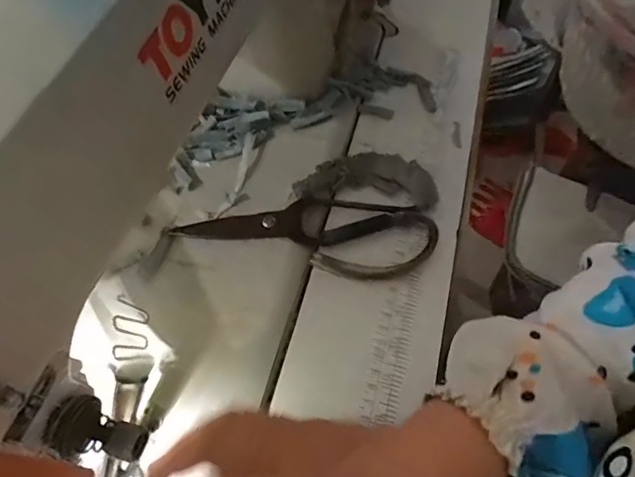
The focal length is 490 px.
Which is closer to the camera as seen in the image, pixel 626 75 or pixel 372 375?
pixel 372 375

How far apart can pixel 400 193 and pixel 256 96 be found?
0.508 ft

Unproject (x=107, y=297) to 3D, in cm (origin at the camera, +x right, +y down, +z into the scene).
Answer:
(-15.0, 4.2, 35.1)

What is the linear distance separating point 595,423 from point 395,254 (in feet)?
0.535

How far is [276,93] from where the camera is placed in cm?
41.9

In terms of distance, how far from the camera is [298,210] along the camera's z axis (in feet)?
1.222

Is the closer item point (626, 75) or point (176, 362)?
point (176, 362)

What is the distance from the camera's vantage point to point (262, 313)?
0.340m

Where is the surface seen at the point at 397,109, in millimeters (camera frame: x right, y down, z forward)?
(70, -113, 425)

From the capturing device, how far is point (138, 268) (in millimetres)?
361

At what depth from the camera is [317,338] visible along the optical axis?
0.330 m

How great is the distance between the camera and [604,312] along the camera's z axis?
26.8cm

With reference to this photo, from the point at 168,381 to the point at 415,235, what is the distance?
0.654 ft

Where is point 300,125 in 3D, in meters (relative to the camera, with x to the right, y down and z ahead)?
(-0.015, -0.098, 0.422)

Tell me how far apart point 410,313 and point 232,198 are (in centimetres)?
16.5

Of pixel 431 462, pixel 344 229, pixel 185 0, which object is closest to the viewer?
pixel 185 0

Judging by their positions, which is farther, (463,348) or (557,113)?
(557,113)

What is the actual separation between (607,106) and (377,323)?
0.503 m

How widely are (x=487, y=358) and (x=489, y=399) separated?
2.6cm

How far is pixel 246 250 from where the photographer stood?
362mm

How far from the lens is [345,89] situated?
0.428 meters

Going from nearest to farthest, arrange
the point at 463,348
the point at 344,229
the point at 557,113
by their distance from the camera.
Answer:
the point at 463,348 < the point at 344,229 < the point at 557,113

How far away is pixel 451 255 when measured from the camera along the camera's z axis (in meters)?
0.355
